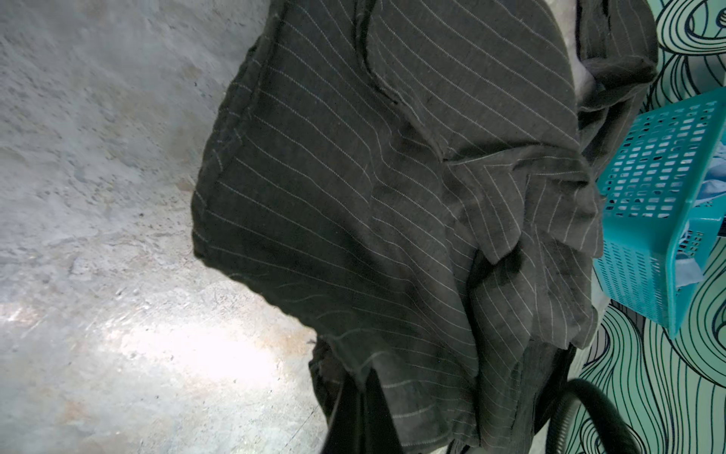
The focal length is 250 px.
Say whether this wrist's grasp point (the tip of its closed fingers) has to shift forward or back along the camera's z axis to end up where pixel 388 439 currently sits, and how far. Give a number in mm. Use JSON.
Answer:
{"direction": "back", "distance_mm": 32}

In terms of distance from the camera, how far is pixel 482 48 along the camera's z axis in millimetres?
156

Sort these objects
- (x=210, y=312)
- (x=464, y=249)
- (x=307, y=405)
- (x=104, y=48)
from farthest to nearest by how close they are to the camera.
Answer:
(x=464, y=249) → (x=307, y=405) → (x=210, y=312) → (x=104, y=48)

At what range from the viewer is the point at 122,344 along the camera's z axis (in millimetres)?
124

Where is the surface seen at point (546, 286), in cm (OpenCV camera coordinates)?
(17.2, 4.5, 23.2)

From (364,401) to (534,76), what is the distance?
0.20 meters

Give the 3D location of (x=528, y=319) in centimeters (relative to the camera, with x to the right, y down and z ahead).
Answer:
(14.7, 6.9, 21.8)

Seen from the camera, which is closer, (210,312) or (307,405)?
(210,312)

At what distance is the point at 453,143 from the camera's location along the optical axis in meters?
0.18

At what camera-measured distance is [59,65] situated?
3.84 inches

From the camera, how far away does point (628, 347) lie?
587mm

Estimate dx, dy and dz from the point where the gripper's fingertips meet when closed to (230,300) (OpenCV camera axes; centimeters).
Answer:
(-7.2, -1.5, 5.2)

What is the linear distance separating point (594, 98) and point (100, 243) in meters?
0.48

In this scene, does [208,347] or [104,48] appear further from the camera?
[208,347]

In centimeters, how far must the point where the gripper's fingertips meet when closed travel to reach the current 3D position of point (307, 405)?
12.4

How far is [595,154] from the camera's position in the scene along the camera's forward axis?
1.094ft

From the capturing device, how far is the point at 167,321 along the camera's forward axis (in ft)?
0.43

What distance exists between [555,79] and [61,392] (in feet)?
1.03

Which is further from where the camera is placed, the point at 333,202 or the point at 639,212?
the point at 639,212

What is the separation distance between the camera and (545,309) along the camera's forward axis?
0.23m

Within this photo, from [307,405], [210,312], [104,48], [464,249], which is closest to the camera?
[104,48]

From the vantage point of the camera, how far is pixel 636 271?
374 mm

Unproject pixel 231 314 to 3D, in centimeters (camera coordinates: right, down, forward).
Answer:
(-7.4, 4.4, 14.8)

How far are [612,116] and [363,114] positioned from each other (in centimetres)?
35.8

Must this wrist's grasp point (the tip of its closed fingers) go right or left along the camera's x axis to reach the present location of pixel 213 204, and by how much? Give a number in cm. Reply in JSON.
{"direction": "left", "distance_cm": 6.9}

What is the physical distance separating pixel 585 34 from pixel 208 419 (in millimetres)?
478

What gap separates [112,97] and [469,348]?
27.7cm
